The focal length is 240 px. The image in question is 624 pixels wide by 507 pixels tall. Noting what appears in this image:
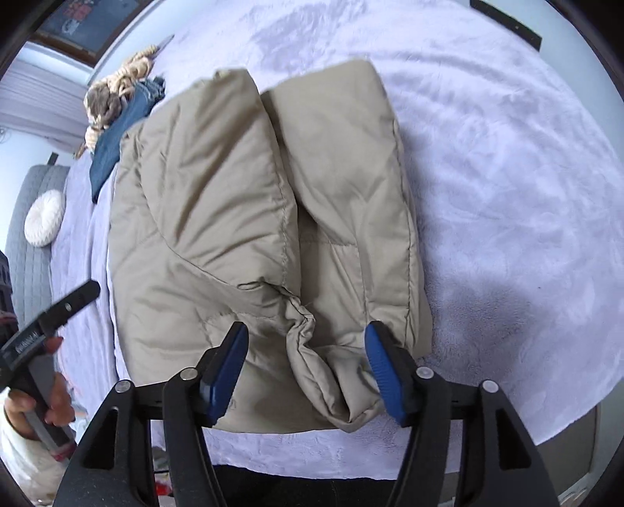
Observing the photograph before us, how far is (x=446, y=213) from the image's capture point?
0.553 feet

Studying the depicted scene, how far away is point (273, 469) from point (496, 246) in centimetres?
31.5

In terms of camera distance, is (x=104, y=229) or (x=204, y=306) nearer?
(x=204, y=306)

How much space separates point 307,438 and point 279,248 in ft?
0.61

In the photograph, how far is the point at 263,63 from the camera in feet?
0.99

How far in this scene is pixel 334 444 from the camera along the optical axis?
178 mm

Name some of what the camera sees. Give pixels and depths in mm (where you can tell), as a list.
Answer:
- jacket [242, 218]: 137 mm
- crumpled sleeve cuff [327, 370]
- round white cushion [43, 218]

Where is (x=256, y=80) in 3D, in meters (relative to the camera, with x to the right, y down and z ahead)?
(-0.082, -0.298, 0.297)

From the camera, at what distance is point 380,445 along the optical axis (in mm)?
162

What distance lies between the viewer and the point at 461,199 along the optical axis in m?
0.17

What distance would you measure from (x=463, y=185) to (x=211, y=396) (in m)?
0.23

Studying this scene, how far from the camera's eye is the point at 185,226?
0.15 m

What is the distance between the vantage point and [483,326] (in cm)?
14.7

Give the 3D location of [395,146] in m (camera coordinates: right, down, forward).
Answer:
(0.049, -0.066, 0.115)

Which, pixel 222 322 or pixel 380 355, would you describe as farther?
pixel 222 322

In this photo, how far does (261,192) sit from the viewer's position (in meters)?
0.14

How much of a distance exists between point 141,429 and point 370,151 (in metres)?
0.17

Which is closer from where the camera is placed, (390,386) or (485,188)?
(390,386)
